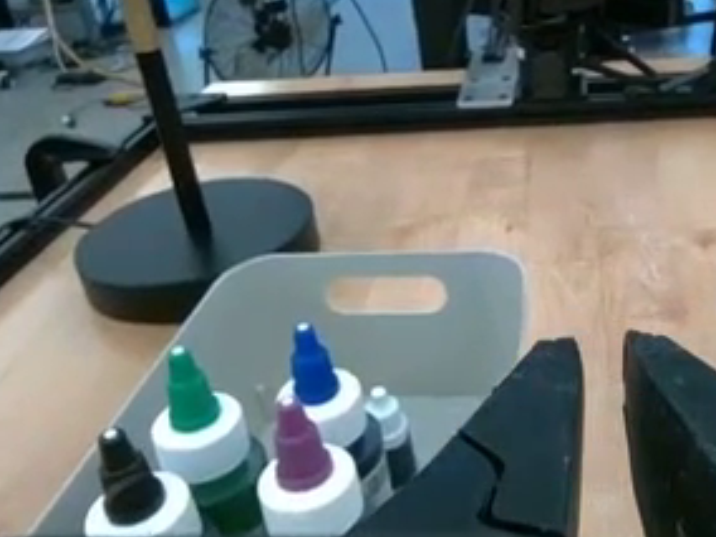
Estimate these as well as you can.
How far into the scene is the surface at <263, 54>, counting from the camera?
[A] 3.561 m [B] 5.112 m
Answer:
A
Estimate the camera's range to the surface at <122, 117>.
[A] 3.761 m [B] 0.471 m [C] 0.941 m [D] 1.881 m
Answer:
A
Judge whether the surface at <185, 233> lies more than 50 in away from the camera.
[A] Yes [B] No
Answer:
B
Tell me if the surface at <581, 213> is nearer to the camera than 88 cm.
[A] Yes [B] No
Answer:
A
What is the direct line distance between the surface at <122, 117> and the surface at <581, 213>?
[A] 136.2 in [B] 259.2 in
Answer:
A
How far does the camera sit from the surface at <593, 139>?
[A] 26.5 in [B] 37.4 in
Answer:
A
